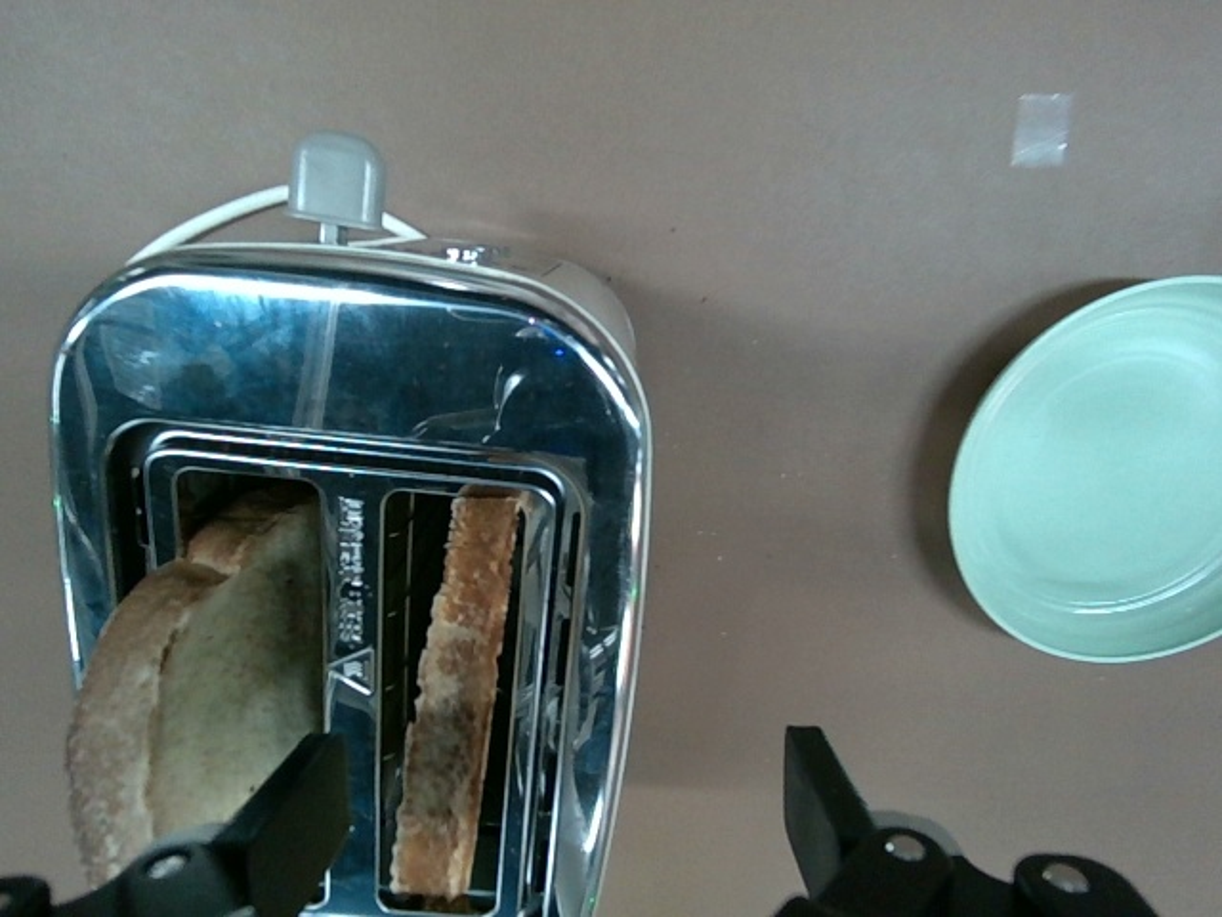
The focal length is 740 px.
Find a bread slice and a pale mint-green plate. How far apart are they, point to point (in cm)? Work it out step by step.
Bread slice: at (447, 736), depth ≈ 19.5 cm
Pale mint-green plate: at (1089, 467), depth ≈ 37.2 cm
Offset in the image plane ≈ 29.3 cm
Depth offset = 37.2 - 19.5 = 17.7 cm
Total distance = √(offset in the image plane² + depth offset²) = √(29.3² + 17.7²) = 34.2 cm
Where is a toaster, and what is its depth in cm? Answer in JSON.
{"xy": [396, 373], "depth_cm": 17.3}
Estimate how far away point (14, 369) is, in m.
0.351
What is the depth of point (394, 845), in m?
0.220
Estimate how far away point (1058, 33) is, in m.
0.321
